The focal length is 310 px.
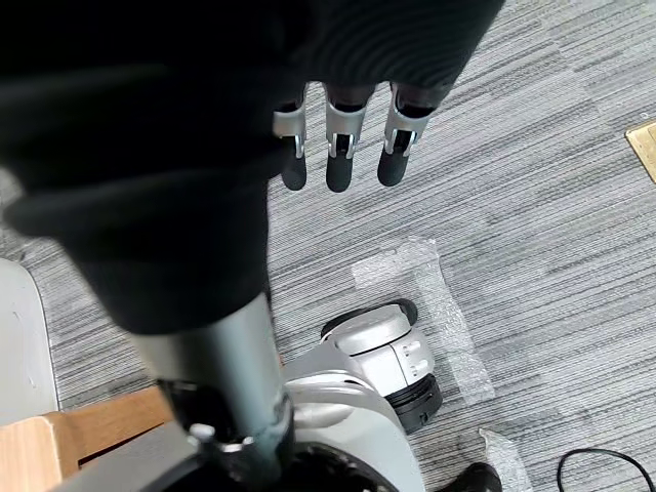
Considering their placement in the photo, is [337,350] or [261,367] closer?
[261,367]

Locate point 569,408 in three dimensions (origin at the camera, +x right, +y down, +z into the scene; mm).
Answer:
(430, 260, 529)

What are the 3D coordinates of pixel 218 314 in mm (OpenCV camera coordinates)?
(-29, 16, 90)

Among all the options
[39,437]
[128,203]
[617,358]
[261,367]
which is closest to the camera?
[128,203]

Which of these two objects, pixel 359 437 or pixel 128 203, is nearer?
pixel 128 203

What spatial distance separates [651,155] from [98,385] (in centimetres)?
123.1

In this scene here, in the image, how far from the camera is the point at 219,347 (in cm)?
9.4

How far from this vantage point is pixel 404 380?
0.29 m

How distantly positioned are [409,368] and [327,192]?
0.47m

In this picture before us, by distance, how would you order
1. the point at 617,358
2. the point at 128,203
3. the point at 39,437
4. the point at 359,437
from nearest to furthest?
the point at 128,203 → the point at 359,437 → the point at 39,437 → the point at 617,358

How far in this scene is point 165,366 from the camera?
9.5cm

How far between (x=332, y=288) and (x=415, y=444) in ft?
1.07

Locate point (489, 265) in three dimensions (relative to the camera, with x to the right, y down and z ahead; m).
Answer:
(0.324, 0.015, 0.591)

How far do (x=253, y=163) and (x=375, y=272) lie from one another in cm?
58.0

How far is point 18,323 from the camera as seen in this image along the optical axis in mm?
696

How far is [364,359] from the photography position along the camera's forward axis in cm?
28.9

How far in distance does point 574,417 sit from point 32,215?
2.412 ft

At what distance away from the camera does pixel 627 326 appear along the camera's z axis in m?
0.53

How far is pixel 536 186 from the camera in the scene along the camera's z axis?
59.9cm

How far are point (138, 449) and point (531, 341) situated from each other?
0.63m

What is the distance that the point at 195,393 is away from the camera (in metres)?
0.10

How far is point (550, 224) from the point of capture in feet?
1.91

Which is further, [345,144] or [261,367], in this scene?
[345,144]
